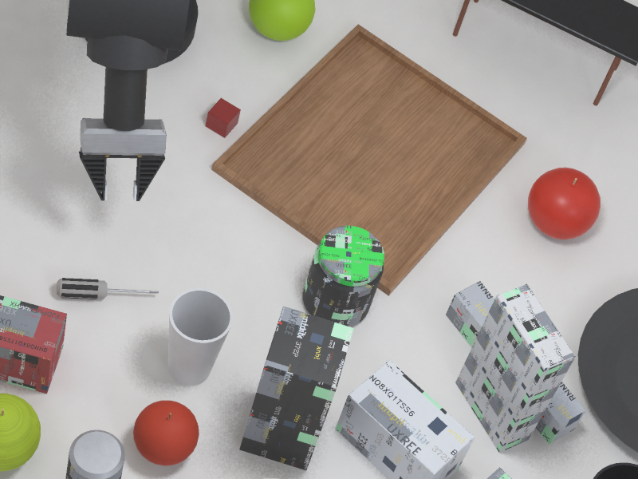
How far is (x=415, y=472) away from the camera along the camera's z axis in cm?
188.5

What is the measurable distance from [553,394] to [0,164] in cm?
67.4

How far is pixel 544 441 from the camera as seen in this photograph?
6.537 ft

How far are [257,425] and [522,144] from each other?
21.80 inches

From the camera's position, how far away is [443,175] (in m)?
2.17

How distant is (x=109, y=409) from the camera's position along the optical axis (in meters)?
1.92

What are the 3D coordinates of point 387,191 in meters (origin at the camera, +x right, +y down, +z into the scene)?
(0.081, -0.056, 2.143)

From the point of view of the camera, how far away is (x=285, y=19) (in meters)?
2.19

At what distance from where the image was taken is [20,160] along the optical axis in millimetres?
2080

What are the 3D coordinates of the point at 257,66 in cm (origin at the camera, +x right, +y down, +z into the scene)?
(-7.4, -20.9, 221.8)

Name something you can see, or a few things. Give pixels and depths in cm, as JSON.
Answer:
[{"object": "cube", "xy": [222, 117], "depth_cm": 212.9}, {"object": "box", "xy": [513, 367], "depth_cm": 188.3}]

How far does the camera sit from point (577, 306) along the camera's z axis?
82.73 inches

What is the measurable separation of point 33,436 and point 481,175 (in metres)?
0.65

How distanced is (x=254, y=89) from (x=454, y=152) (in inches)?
9.90

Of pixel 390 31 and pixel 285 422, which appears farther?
pixel 390 31

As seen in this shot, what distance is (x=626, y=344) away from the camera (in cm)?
207.7

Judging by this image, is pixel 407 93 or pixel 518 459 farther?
pixel 407 93

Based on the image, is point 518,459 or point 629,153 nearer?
point 518,459
